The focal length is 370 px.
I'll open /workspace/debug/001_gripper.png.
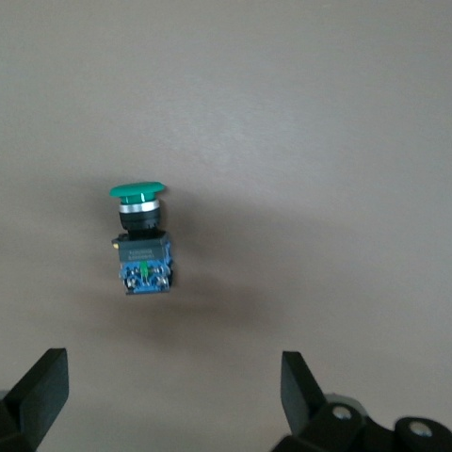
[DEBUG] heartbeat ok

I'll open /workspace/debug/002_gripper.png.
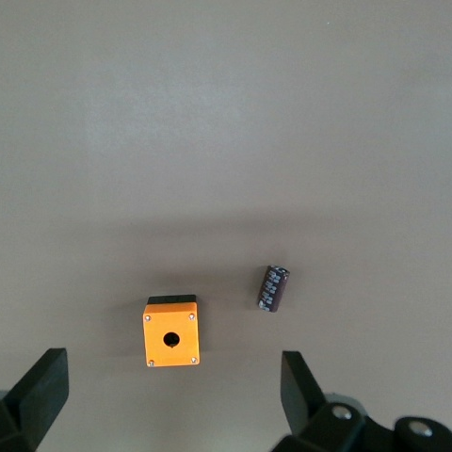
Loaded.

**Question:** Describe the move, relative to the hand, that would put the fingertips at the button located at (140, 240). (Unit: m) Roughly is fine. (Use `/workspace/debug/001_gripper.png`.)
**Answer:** 0.03 m to the left, 0.04 m up, 0.10 m forward

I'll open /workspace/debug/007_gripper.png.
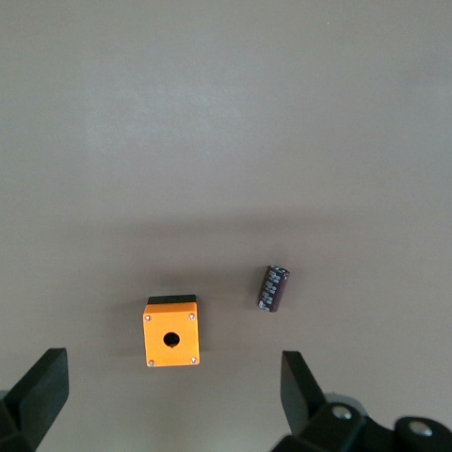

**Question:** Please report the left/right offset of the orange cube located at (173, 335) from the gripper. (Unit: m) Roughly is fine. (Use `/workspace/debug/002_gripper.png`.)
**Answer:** 0.03 m to the left

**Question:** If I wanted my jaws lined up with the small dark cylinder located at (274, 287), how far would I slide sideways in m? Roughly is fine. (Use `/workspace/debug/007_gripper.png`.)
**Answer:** 0.12 m to the right

